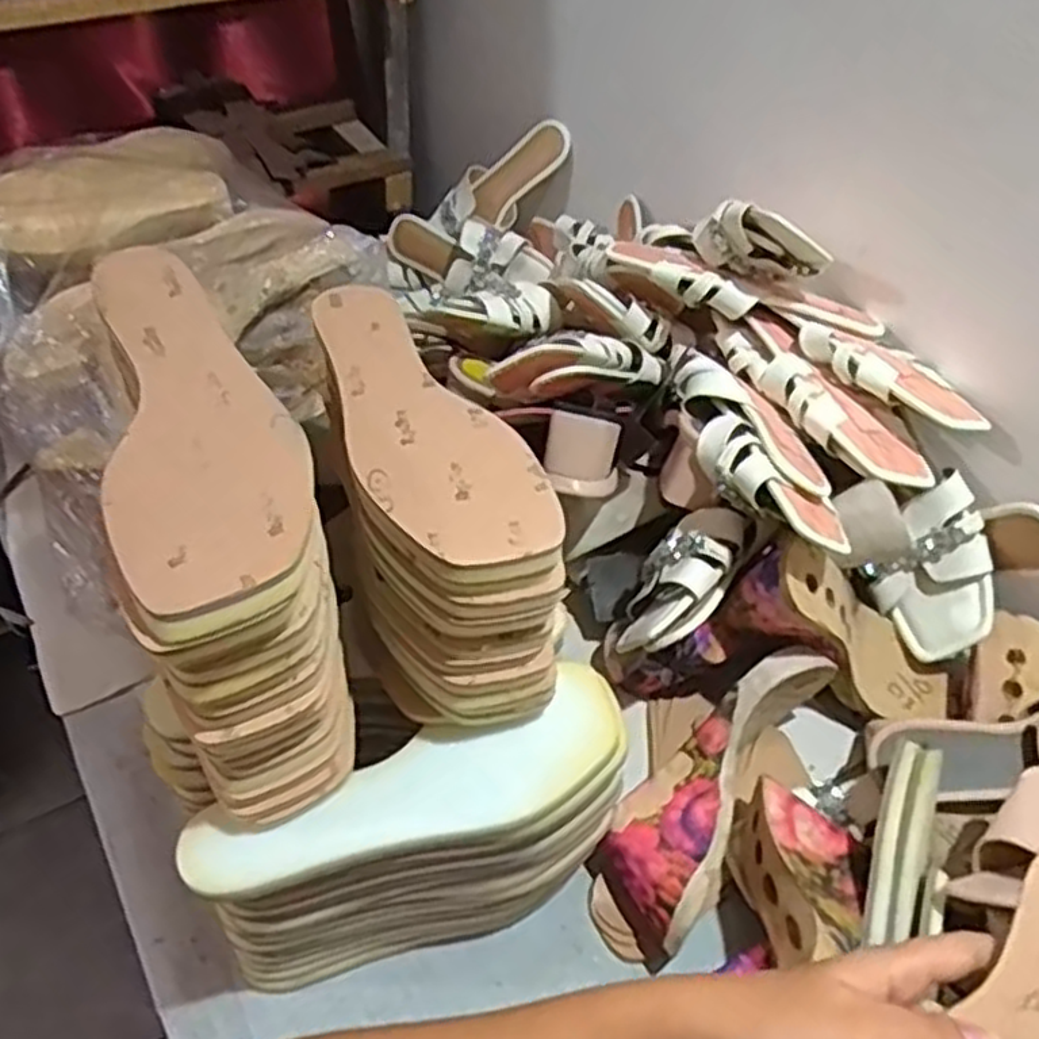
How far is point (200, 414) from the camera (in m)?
0.407
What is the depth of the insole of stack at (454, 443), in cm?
48.2
